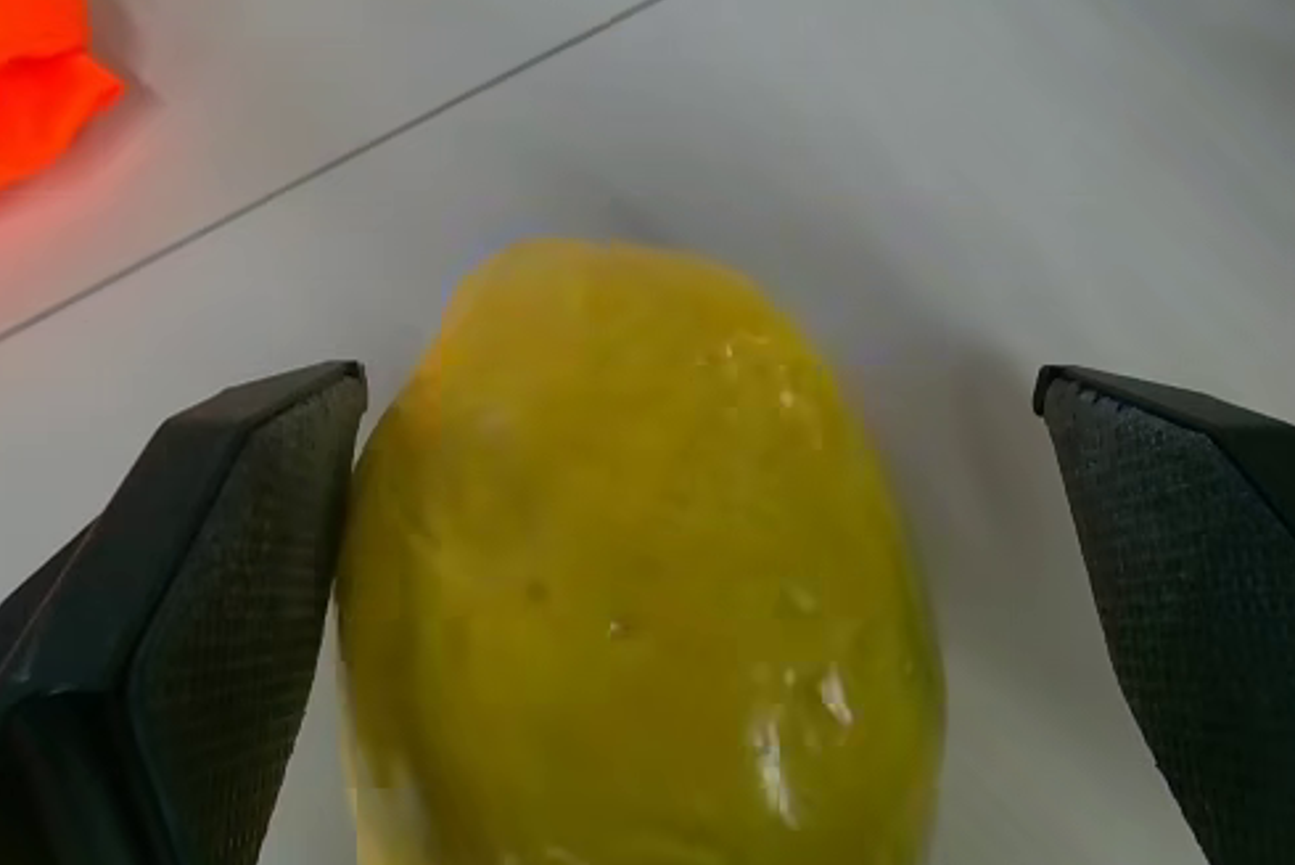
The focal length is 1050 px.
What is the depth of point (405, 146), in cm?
16.6
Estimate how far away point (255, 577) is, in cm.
7.1
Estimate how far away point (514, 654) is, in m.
0.071
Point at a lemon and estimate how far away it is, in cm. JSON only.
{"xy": [643, 691], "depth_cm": 6.9}
